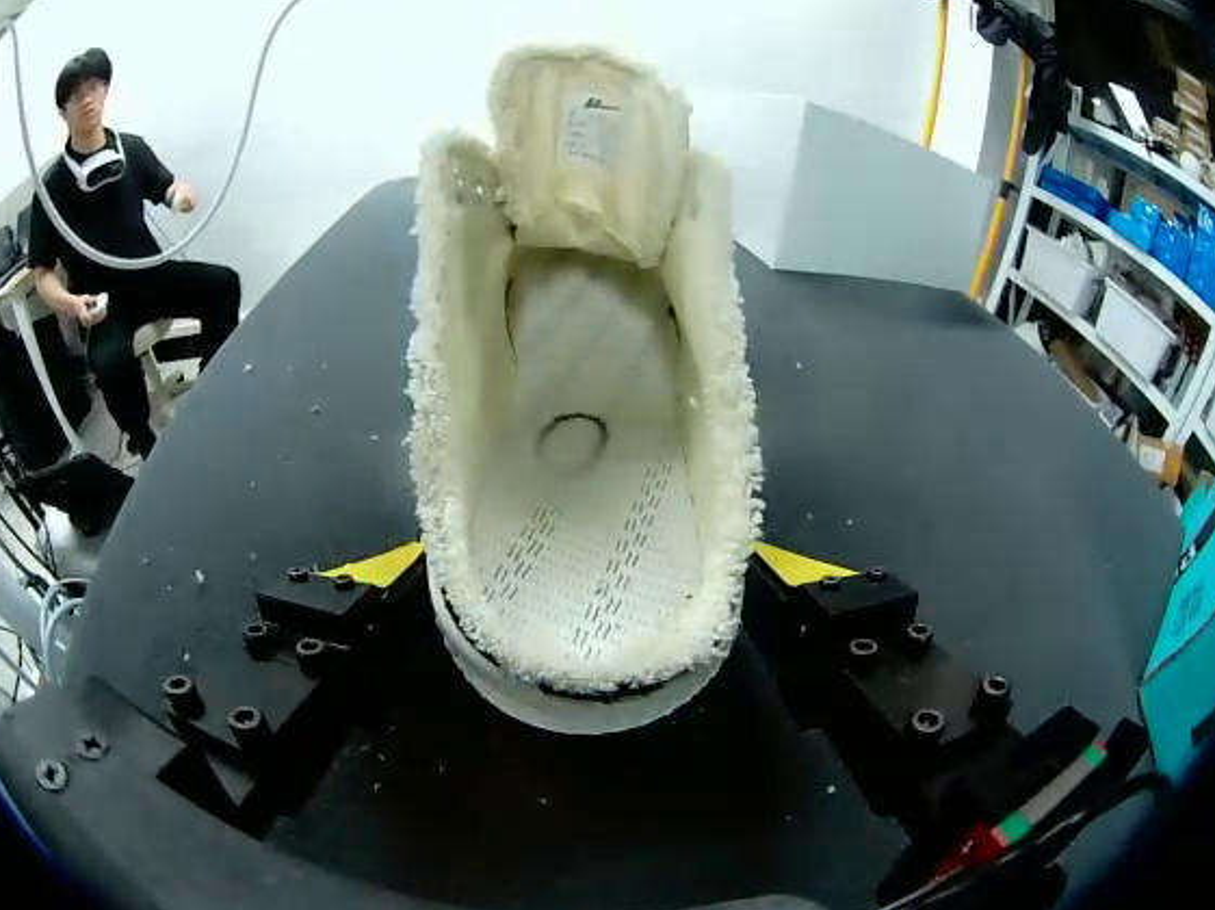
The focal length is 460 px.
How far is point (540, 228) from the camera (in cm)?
15.0
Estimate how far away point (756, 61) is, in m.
1.162
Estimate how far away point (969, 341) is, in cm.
28.3
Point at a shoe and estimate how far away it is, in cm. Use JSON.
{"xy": [616, 295], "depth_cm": 15.5}
